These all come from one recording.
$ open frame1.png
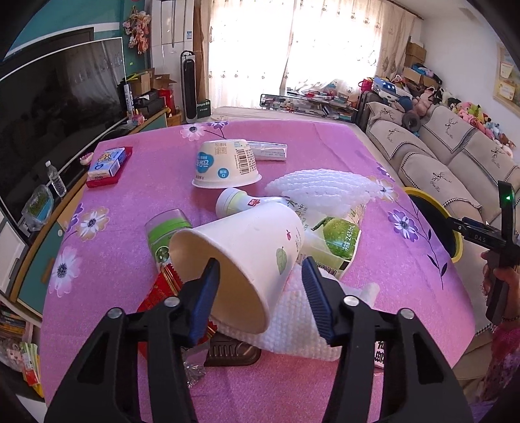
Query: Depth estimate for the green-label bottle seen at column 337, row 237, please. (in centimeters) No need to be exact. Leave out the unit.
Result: 16
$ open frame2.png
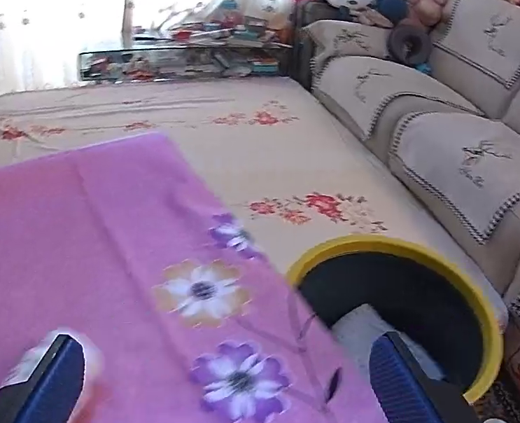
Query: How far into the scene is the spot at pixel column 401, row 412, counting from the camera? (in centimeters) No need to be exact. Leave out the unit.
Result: 9
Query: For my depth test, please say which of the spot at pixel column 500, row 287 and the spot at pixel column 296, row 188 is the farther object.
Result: spot at pixel column 296, row 188
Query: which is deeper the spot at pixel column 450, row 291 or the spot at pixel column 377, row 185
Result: spot at pixel column 377, row 185
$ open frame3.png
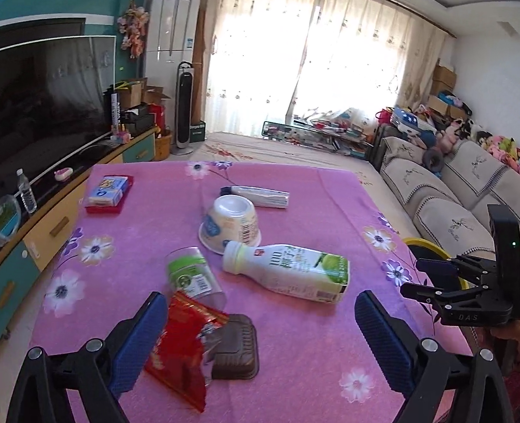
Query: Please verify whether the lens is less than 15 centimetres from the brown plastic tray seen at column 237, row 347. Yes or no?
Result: No
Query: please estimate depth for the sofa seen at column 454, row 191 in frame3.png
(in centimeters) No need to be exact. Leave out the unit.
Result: 162
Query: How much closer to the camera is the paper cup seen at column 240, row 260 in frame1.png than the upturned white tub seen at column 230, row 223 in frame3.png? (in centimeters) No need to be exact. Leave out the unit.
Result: 22
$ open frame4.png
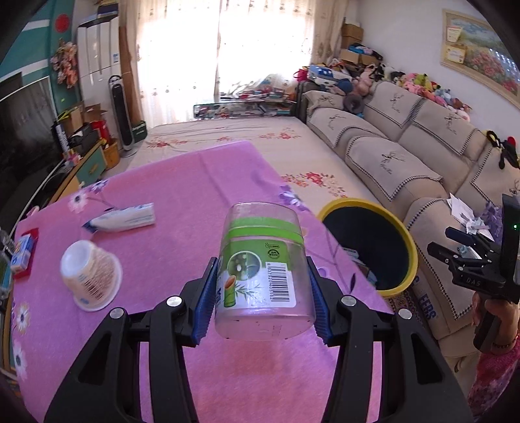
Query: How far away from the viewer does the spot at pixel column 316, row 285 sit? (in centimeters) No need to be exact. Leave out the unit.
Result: 9
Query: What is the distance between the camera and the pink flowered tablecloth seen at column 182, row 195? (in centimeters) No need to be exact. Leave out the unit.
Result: 31
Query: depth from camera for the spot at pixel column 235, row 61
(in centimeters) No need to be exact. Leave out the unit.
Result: 202
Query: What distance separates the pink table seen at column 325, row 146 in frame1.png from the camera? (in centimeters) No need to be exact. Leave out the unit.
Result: 39
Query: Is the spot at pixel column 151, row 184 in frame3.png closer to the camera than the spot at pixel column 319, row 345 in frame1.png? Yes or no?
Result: No
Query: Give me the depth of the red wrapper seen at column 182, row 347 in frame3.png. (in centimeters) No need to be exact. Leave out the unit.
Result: 15
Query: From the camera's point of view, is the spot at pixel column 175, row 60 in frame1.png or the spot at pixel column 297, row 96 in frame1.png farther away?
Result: spot at pixel column 297, row 96 in frame1.png
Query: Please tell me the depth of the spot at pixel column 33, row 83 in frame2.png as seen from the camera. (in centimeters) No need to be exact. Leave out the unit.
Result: 242
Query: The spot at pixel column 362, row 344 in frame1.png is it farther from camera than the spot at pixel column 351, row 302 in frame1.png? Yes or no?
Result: No
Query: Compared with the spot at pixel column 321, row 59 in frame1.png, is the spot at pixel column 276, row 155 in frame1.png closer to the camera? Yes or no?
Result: Yes
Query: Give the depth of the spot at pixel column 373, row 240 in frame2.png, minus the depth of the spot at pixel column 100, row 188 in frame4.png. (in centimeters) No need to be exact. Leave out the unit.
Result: 19
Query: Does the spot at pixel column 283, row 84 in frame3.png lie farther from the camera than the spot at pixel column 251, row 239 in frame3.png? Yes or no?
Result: Yes
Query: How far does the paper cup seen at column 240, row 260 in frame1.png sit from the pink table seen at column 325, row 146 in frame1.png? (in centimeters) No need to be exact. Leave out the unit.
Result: 37
